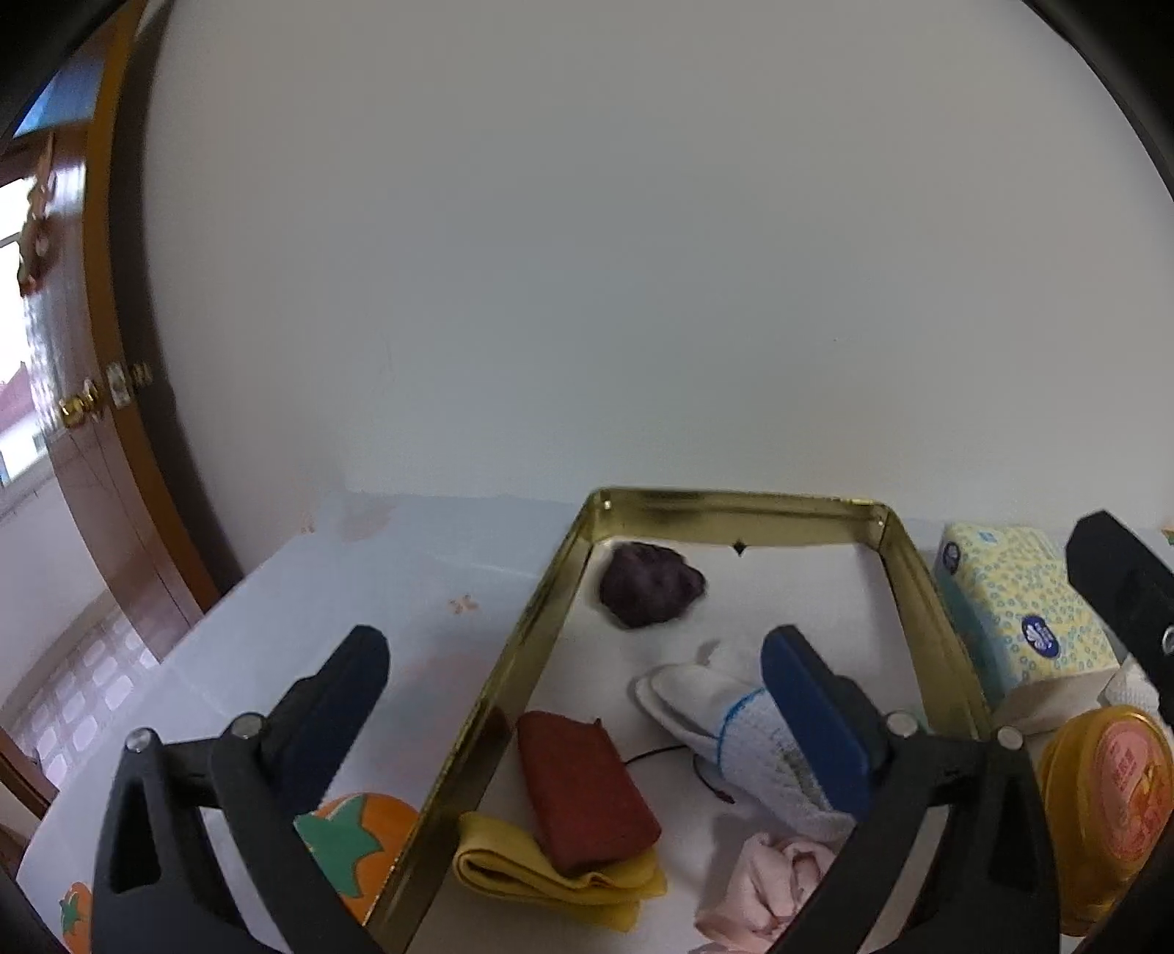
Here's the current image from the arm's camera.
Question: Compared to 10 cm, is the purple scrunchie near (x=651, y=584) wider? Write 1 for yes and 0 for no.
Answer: 0

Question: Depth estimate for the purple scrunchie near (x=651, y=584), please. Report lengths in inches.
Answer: 8.7 in

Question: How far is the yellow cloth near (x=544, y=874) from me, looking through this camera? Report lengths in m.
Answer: 0.096 m

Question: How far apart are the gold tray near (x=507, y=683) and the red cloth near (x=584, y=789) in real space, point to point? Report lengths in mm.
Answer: 54 mm

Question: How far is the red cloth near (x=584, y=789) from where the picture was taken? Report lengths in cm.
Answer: 13.3 cm

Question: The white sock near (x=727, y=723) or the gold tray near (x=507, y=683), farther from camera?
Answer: the gold tray

